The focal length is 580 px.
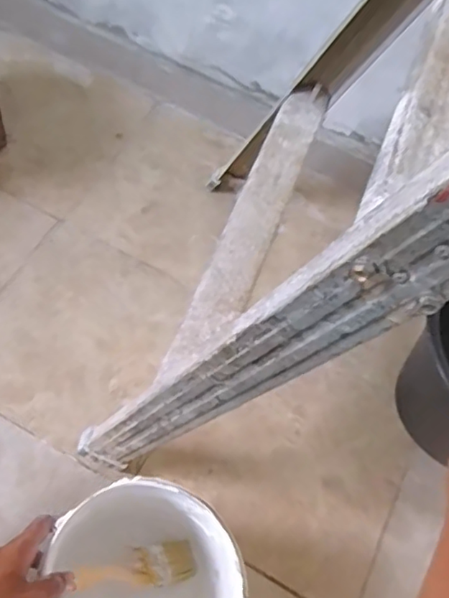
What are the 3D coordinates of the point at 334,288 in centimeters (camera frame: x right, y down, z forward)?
(5.6, -0.5, 31.2)

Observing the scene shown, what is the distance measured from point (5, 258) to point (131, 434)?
36.7 cm

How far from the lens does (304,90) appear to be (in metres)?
0.721

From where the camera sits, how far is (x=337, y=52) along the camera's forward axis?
0.686m

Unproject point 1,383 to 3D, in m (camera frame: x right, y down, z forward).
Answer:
(-0.292, 0.111, 0.719)

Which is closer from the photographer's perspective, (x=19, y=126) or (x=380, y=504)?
(x=380, y=504)

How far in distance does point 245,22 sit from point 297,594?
2.488 feet

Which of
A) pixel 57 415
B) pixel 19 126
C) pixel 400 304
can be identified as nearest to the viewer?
pixel 400 304

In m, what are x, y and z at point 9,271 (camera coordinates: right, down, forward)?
(-0.310, -0.039, 0.799)

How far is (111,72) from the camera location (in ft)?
3.231

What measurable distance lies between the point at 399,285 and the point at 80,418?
1.757 ft

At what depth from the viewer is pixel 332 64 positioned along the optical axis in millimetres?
700

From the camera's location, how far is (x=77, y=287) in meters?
0.809

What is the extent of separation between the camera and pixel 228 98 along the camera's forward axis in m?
0.949

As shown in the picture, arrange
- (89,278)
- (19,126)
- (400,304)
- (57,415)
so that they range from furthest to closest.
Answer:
(19,126)
(89,278)
(57,415)
(400,304)

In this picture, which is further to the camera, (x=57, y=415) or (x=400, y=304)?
(x=57, y=415)

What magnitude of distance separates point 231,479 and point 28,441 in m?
0.260

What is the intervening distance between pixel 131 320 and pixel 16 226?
0.768ft

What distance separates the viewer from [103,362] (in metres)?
0.759

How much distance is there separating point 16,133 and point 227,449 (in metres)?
0.600

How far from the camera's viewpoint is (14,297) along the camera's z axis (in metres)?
0.784

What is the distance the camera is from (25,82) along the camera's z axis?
3.144 ft

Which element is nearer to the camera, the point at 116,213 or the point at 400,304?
the point at 400,304
